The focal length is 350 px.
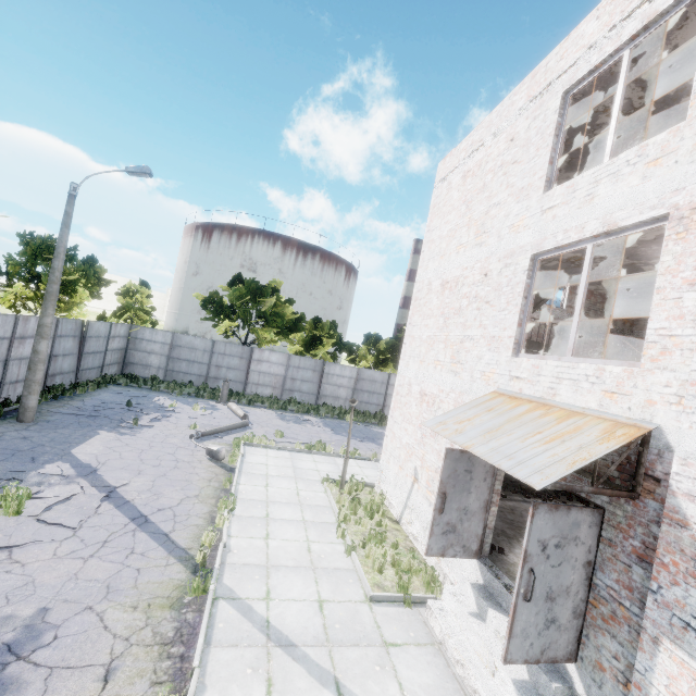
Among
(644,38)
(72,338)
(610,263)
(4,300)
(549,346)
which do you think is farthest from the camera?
(4,300)

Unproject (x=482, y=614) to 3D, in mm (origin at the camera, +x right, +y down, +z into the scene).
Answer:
(2424, 4819, 6281)

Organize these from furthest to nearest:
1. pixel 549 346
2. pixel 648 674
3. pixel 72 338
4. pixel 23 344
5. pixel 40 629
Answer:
pixel 72 338, pixel 23 344, pixel 549 346, pixel 40 629, pixel 648 674

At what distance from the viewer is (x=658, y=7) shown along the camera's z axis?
5586mm

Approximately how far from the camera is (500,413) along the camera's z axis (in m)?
6.26

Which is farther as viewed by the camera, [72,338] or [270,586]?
[72,338]

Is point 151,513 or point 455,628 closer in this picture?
point 455,628

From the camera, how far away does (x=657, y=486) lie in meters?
4.32

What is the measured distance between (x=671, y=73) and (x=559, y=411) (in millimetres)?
7129

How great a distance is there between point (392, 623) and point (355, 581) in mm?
1218

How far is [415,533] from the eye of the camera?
9.60 m

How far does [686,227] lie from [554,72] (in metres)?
5.58

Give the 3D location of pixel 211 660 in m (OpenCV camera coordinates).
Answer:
(-2.01, 4.59, 5.11)

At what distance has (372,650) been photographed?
5.84m

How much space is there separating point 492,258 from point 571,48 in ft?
14.6

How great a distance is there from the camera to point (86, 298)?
2331cm

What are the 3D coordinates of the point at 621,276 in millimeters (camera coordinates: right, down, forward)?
(6607, -1721, 8406)

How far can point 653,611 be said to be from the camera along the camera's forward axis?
13.0 feet

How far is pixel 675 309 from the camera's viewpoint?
14.8ft

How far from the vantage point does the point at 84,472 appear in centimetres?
982

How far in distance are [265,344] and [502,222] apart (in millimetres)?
22217

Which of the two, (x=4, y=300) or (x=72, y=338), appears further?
(x=4, y=300)

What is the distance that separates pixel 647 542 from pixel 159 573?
7889 mm
